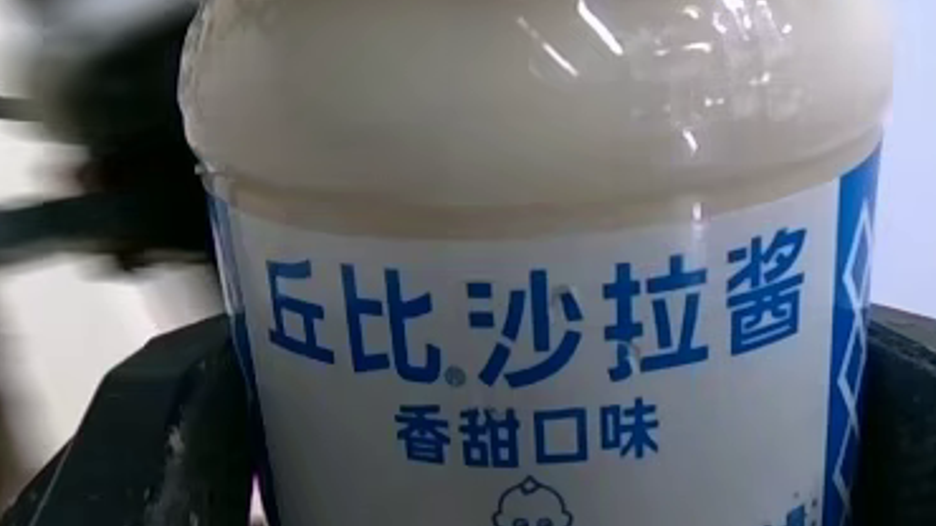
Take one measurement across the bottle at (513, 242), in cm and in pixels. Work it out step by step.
True size ≈ 4.8 cm
Endpoints: (218, 242), (868, 242)
Size in the image = 868 - 218 = 650 px
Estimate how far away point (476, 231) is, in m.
0.064
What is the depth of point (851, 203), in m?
0.070
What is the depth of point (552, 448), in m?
0.069
